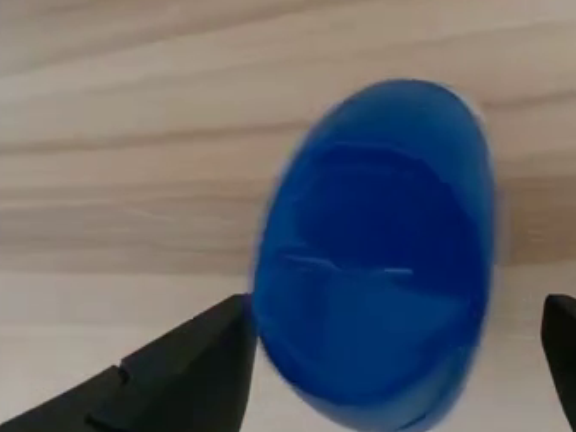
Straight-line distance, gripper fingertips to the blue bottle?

24 millimetres

